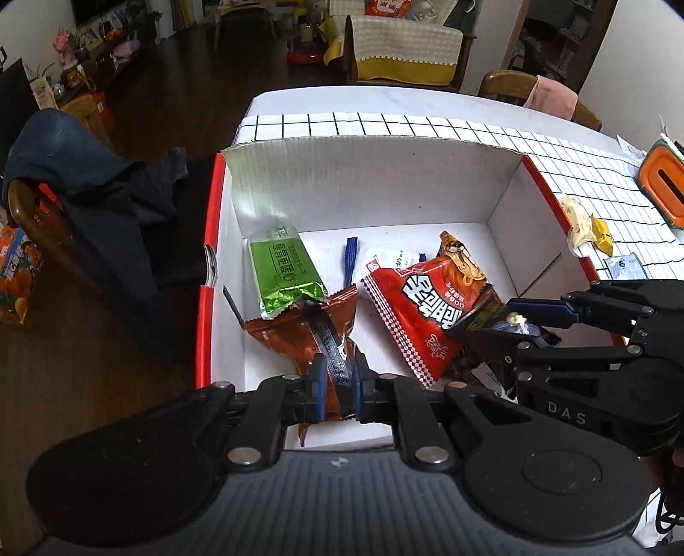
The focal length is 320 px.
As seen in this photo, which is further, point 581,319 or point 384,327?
point 384,327

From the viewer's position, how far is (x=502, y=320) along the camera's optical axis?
18.2 centimetres

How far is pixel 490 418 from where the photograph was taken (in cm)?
7.1

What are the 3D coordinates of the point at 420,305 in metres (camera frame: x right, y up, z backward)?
(0.063, -0.015, -0.240)

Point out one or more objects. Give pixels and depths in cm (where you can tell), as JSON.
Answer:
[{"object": "brown foil packet", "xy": [295, 329], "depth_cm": 21.2}, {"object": "white cardboard box", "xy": [376, 171], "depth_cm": 26.3}, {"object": "red packet", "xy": [423, 308], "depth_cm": 23.9}, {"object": "green packet", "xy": [282, 270], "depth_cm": 23.8}, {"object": "orange container", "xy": [663, 184]}]

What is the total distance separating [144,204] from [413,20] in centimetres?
199.2

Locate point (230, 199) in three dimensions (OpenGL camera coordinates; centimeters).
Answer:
(-8.6, 6.9, -24.1)

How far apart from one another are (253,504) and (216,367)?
0.119 metres

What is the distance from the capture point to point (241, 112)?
167.1 centimetres

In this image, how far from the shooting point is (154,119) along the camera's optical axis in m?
1.650

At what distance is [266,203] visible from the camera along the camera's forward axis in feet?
0.896

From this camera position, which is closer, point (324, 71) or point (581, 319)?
point (581, 319)

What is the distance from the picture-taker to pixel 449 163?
0.857 ft

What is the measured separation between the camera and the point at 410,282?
0.243 meters

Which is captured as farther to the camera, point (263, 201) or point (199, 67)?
point (199, 67)

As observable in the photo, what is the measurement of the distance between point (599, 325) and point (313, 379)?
0.576 ft

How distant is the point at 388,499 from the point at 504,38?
8.226ft

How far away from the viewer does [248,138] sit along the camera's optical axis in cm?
39.5
